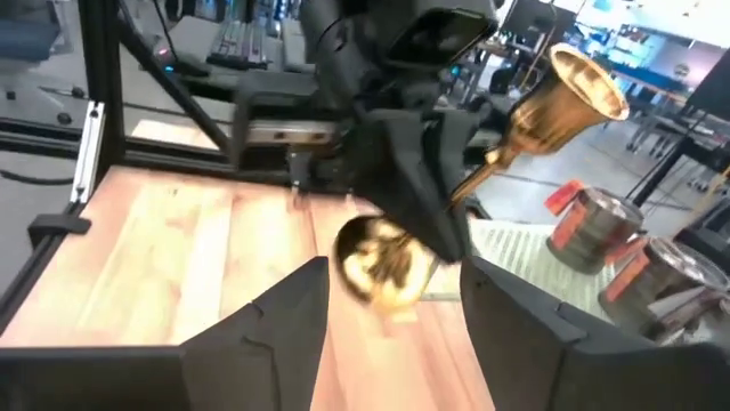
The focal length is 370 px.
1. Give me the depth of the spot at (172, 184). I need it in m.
0.616 m
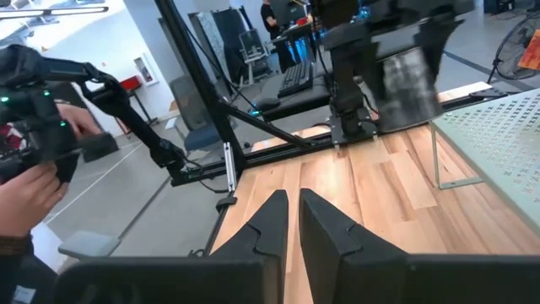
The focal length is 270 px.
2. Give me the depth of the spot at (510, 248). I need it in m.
0.384 m
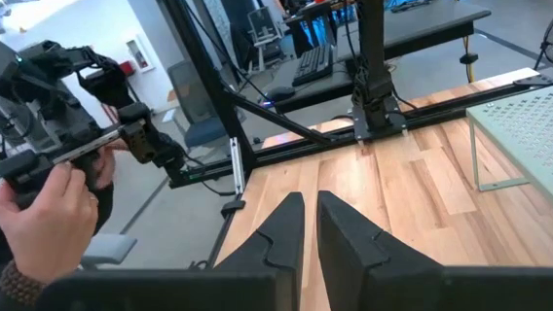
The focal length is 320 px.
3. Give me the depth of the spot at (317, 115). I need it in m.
1.119 m
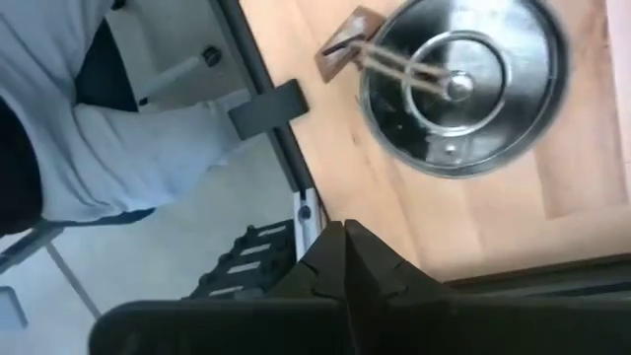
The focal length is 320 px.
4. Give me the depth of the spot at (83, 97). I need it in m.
0.593 m
